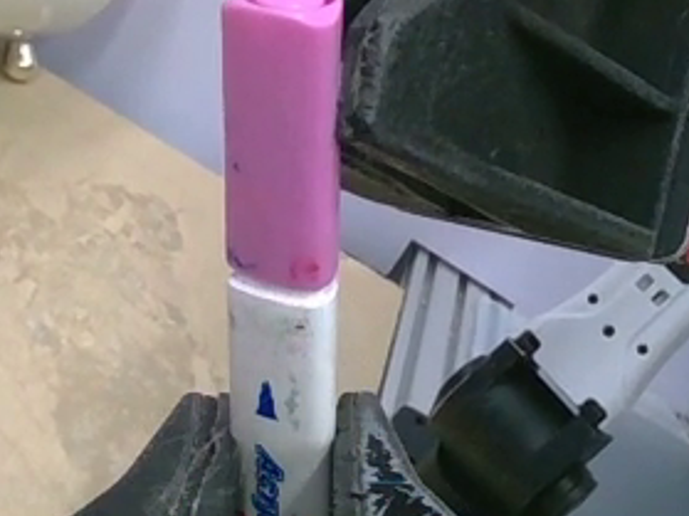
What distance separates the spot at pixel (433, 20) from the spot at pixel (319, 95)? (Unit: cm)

1.9 centimeters.

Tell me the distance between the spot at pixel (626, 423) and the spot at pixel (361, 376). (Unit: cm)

25.1 centimeters.

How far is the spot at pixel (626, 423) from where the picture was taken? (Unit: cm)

84.7 centimeters.

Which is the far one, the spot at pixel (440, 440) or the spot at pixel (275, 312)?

The spot at pixel (440, 440).

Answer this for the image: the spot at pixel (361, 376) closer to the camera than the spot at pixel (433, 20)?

No.

